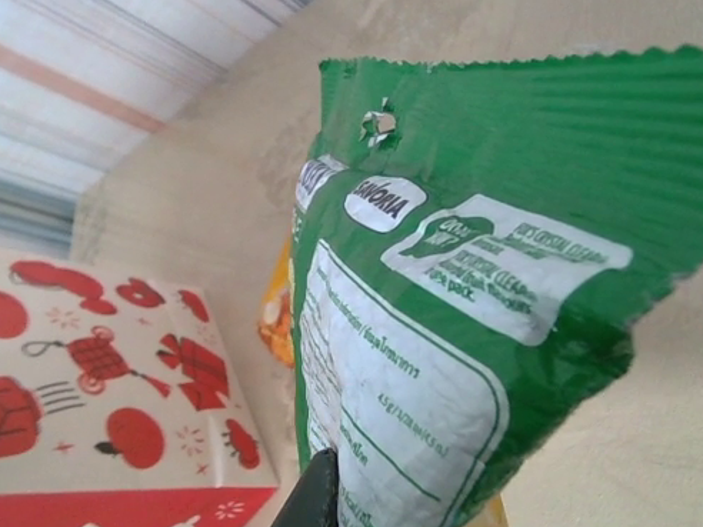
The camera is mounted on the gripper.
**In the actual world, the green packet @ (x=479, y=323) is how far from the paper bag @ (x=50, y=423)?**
around 30.5 cm

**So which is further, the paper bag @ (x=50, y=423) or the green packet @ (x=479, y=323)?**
the paper bag

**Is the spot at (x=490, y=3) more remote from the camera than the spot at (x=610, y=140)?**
yes

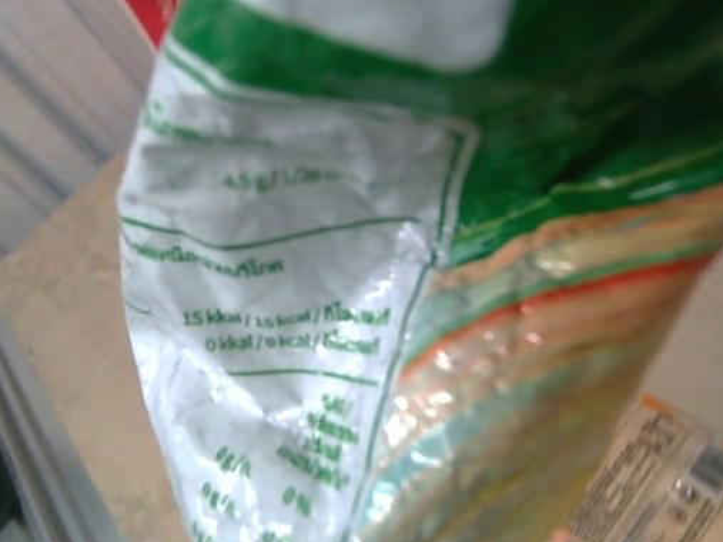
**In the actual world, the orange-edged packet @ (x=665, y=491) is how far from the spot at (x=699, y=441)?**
around 3.2 cm

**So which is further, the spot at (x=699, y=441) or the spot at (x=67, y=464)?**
the spot at (x=67, y=464)

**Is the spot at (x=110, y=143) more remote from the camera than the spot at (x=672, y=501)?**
yes

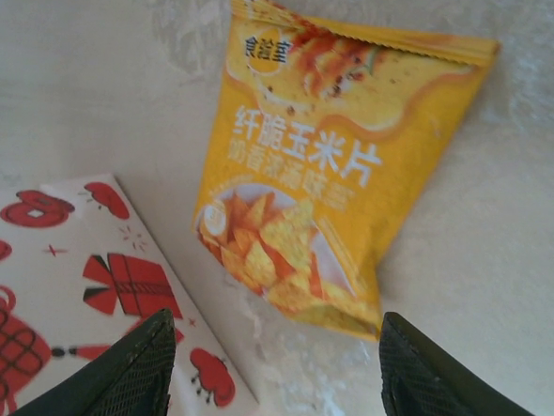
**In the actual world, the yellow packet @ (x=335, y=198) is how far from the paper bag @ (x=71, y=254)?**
around 16.0 cm

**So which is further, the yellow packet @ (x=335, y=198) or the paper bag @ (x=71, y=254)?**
the paper bag

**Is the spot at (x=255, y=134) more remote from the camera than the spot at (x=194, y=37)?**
no

